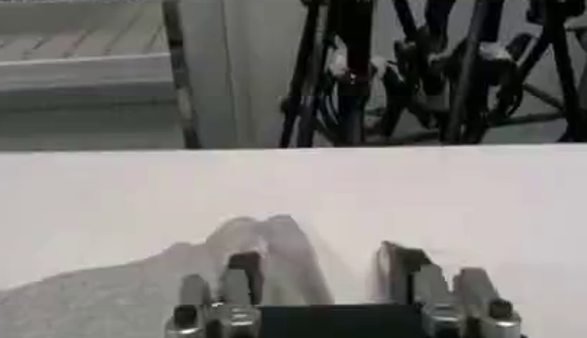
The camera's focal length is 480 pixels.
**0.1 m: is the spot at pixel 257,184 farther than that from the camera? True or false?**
True.

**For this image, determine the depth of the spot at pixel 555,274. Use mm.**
196 mm, roughly.

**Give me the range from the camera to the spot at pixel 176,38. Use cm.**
The camera is 55.7 cm from the spot at pixel 176,38.

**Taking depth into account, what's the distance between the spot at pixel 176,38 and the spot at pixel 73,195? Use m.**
0.342 m

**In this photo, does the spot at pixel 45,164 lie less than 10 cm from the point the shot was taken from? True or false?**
False.

